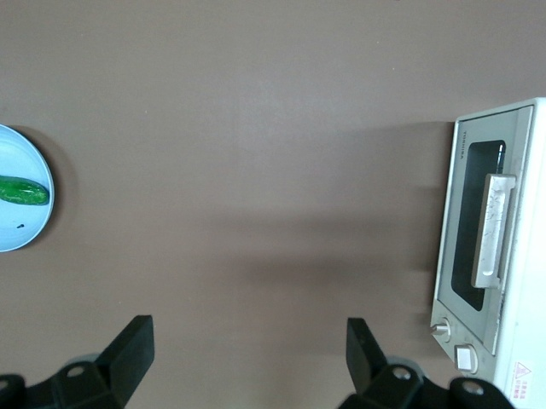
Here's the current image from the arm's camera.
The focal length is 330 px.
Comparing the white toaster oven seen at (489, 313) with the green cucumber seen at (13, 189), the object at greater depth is the green cucumber.
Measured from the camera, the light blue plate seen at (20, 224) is fifty-nine centimetres away.
